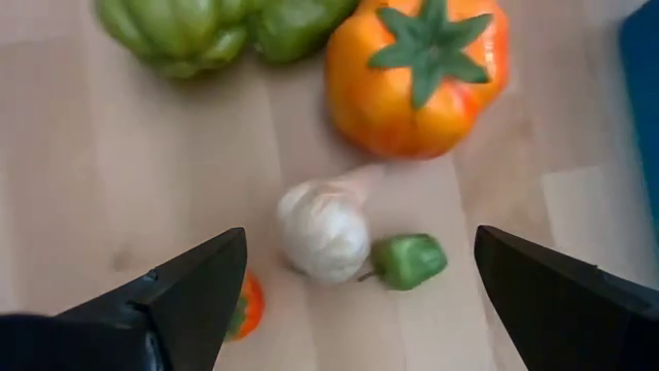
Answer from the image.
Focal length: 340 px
1. is the white garlic down or up from the small red berry in the photo? choose one
[A] up
[B] down
A
2. Looking at the picture, would you say the green pepper is left or right of the orange tomato at column 417, row 76?
[A] right
[B] left
B
3. Which side should the small red berry be moved toward, right or left in this photo, to come in line with the gripper?
[A] right
[B] left
A
